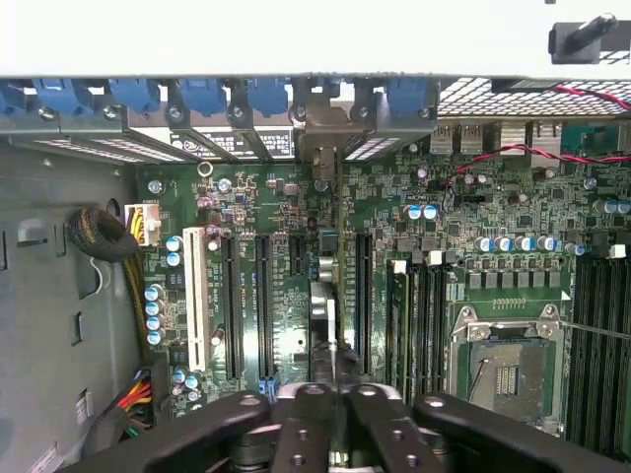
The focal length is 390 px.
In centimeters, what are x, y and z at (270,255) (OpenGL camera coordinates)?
(-2.7, -0.9, -23.8)

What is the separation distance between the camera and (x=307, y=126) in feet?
0.427

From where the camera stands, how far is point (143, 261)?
0.235 meters

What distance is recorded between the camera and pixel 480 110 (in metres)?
0.193

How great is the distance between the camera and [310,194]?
0.237m

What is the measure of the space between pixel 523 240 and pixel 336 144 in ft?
0.487

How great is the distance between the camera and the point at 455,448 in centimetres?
9.7

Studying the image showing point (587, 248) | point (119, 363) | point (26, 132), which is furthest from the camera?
point (587, 248)

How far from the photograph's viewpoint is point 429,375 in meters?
0.250

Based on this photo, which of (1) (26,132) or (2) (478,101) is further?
(2) (478,101)

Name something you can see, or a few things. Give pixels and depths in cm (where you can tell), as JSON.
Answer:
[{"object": "gpu", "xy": [323, 315]}, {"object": "green motherboard", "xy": [493, 296], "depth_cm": 24.8}]

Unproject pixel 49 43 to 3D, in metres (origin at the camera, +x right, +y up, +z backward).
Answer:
(-0.058, 0.043, -0.085)

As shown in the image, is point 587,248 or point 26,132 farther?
point 587,248

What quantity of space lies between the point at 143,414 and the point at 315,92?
0.651 feet

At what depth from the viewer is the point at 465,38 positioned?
3.39 inches

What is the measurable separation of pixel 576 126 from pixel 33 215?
0.280 m

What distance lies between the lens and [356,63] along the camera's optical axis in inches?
3.38

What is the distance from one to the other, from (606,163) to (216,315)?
26.0 centimetres
